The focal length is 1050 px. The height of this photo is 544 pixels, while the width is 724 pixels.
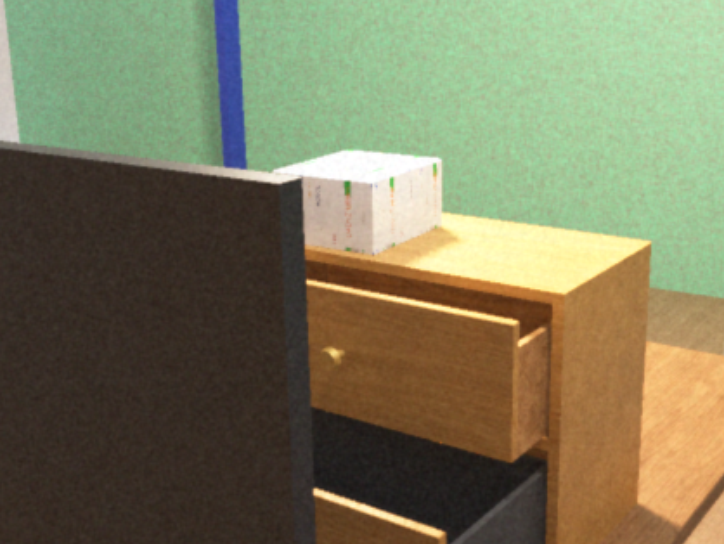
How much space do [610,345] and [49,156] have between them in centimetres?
75.9

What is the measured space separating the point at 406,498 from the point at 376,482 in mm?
46

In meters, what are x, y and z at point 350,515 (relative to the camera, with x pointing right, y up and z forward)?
(-0.011, -0.243, 1.057)

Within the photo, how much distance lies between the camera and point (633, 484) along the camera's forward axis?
1362 millimetres

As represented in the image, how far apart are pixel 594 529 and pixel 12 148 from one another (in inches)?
34.12

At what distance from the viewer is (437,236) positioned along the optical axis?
1.34 meters

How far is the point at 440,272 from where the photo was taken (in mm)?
1185

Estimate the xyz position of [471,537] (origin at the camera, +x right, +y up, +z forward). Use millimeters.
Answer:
(110, -265, 1057)

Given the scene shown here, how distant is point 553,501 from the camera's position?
1170 millimetres

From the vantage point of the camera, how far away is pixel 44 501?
0.76 metres

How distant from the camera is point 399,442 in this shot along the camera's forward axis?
52.01 inches

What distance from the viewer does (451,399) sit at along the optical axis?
44.37 inches

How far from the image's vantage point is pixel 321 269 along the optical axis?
1498mm
